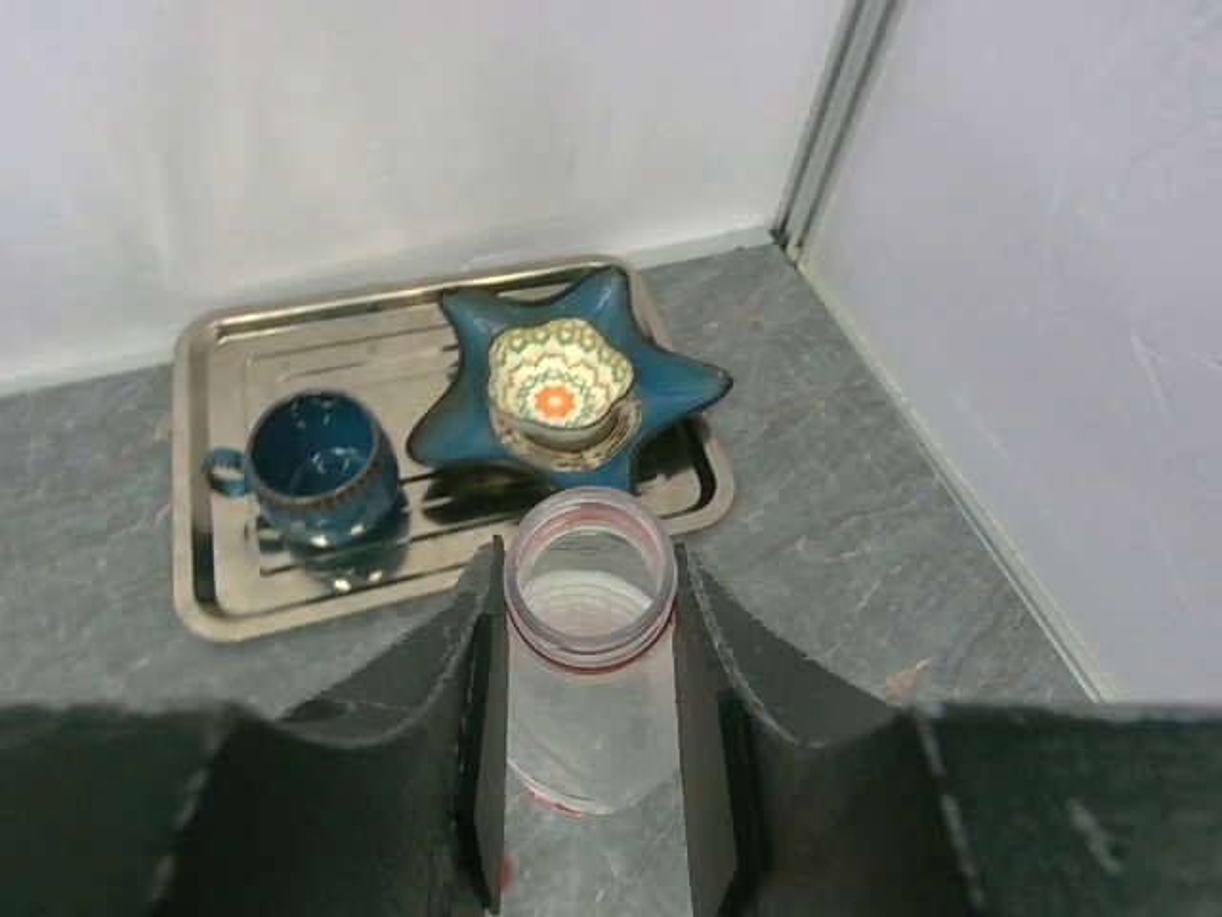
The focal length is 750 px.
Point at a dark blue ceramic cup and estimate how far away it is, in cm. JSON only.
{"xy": [316, 469], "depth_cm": 47.5}
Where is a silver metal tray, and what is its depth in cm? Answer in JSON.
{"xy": [201, 383], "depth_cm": 51.6}
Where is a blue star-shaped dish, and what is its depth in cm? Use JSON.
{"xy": [673, 384], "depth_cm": 50.6}
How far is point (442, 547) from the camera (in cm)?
46.7
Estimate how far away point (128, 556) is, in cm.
44.7
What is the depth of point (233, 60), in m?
0.423
